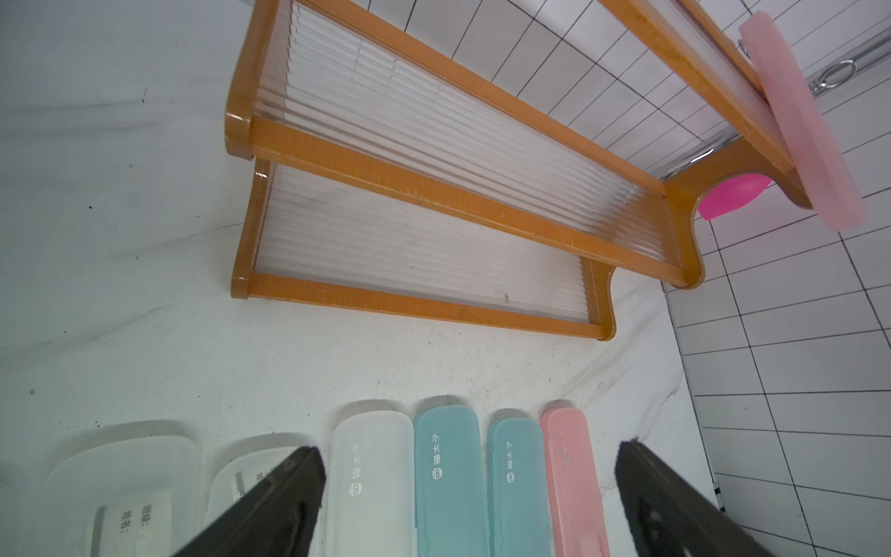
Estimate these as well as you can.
Query: What forward distance along the gripper's pointing direction separates the fingertips from the teal case at [450, 492]? Reply in plain English.
Result: To be level with the teal case at [450, 492], the gripper must still advance 13.1 centimetres.
Query: teleop check: sideways distance from claw to the teal case at [450, 492]? Reply in plain English.
Result: Measured sideways from the fingers, the position of the teal case at [450, 492] is 0.8 centimetres left.
Query: Quick one: in the hand's frame, is the teal case at [450, 492] up or down from the tool line, and how far? Reply in plain English.
Result: In the gripper's frame, the teal case at [450, 492]'s up/down displacement from the approach line is 24.0 centimetres down.
